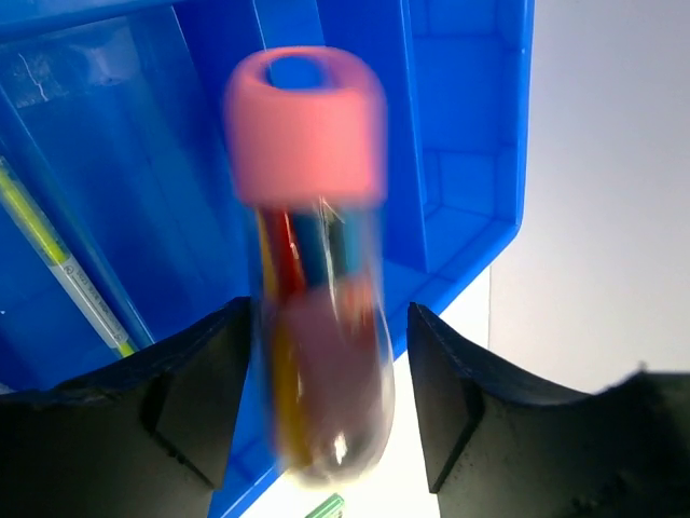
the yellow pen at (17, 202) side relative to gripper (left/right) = left
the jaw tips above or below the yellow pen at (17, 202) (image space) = below
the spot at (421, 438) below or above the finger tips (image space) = below
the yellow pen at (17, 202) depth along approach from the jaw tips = 31 millimetres
